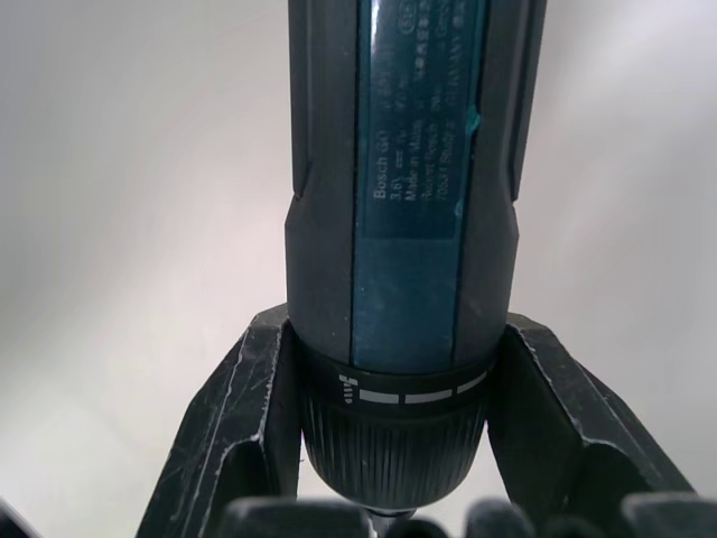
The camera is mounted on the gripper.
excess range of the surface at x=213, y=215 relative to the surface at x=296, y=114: 6 cm.
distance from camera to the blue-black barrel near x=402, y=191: 6 cm.
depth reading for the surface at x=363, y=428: 7 cm.
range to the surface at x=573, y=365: 7 cm.
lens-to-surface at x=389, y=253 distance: 6 cm.
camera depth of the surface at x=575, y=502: 6 cm.
